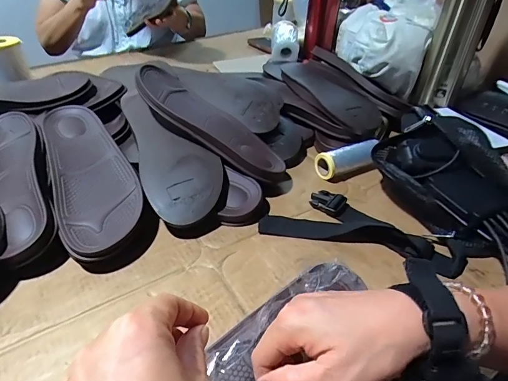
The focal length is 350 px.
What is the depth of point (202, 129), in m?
0.503
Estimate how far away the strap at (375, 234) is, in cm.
44.9
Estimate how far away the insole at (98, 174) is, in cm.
45.9
